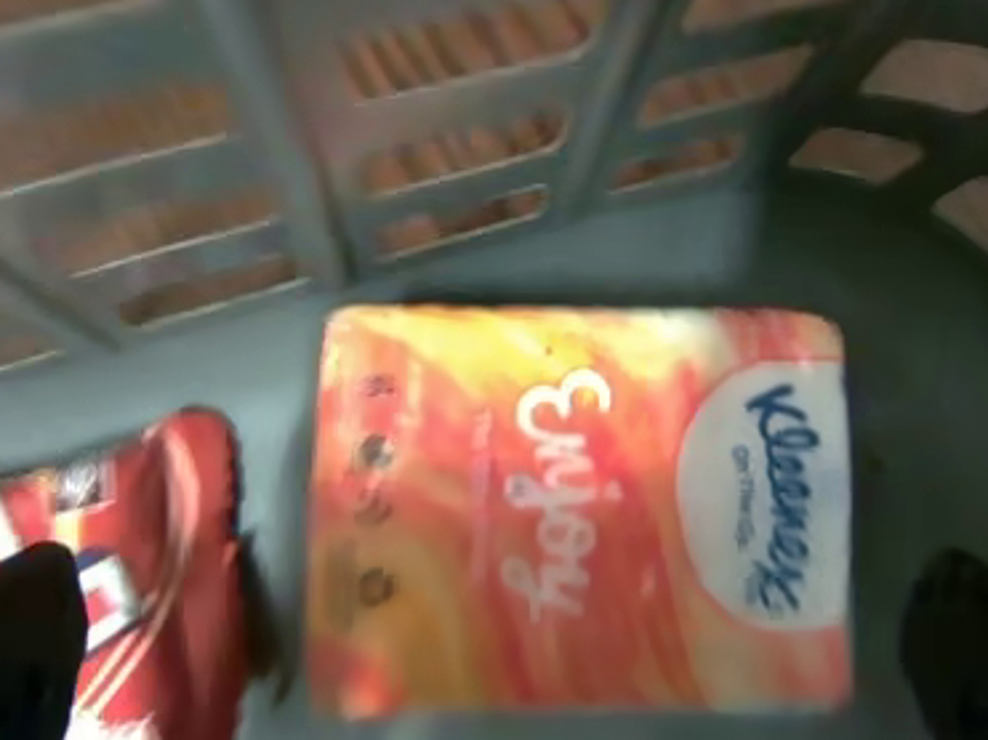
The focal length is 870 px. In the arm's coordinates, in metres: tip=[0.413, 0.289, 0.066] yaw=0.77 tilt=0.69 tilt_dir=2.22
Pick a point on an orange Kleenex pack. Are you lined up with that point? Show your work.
Orange Kleenex pack: pixel (576, 509)
Going straight down, the gripper lands at: (461, 575)
Gap right in the picture ≈ 0.016 m
Gap up in the picture ≈ 0.009 m
Picture right, in the arm's axes = (cos(yaw), sin(yaw)) = (cos(0.77), sin(0.77)) = (0.718, 0.696)
Picture up, in the arm's axes = (-sin(yaw), cos(yaw)) = (-0.696, 0.718)
Move = gap right × picture right + gap up × picture up = 0.016 × (0.718, 0.696) + 0.009 × (-0.696, 0.718) = (0.005, 0.018) m
Goal = tip + move = (0.413, 0.289) + (0.005, 0.018) = (0.418, 0.307) m
Length of the move = √(0.005² + 0.018²) = 0.019 m
Lined up (within 0.02 m)? 0.019 < 0.02, so yes
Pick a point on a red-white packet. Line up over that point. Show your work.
Red-white packet: pixel (177, 576)
Going straight down, the gripper lands at: (461, 575)
Gap right in the picture ≈ -0.040 m
Gap up in the picture ≈ -0.001 m
Picture right, in the arm's axes = (cos(yaw), sin(yaw)) = (cos(0.77), sin(0.77)) = (0.718, 0.696)
Picture up, in the arm's axes = (-sin(yaw), cos(yaw)) = (-0.696, 0.718)
Move = gap right × picture right + gap up × picture up = -0.040 × (0.718, 0.696) + (-0.001) × (-0.696, 0.718) = (-0.028, -0.029) m
Goal = tip + move = (0.413, 0.289) + (-0.028, -0.029) = (0.385, 0.260) m
Length of the move = √((-0.028)² + (-0.029)²) = 0.040 m
Lined up already (within 0.02 m)? 0.040 ≥ 0.02, so no
